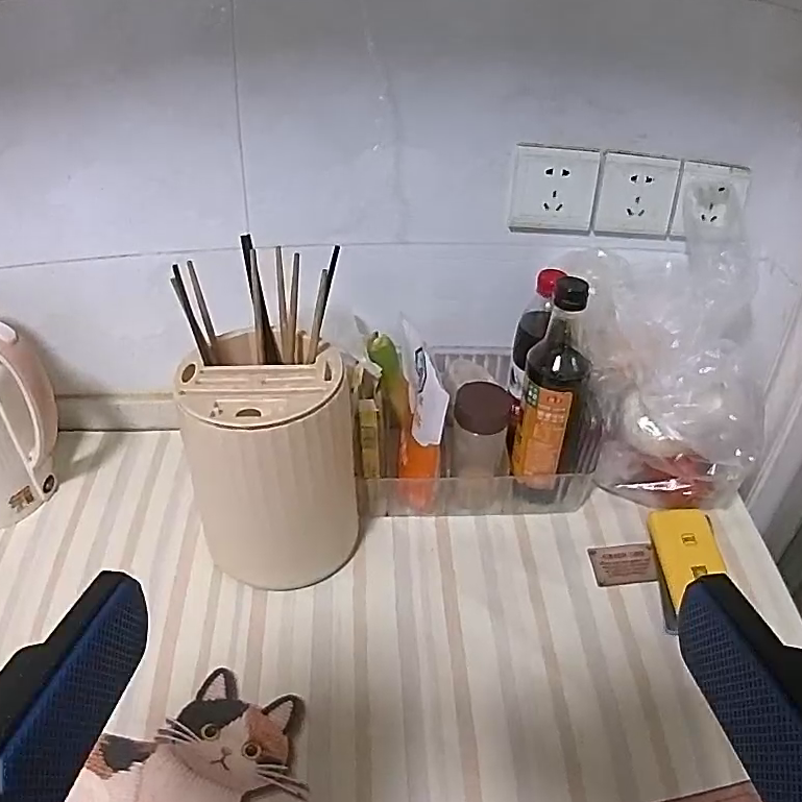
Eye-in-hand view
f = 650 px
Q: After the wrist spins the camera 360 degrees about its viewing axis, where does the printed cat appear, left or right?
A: Left
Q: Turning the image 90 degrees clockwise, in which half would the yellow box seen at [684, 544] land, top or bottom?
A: Bottom
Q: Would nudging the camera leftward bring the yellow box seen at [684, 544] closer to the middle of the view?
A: No
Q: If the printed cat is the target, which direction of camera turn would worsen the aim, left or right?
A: Right
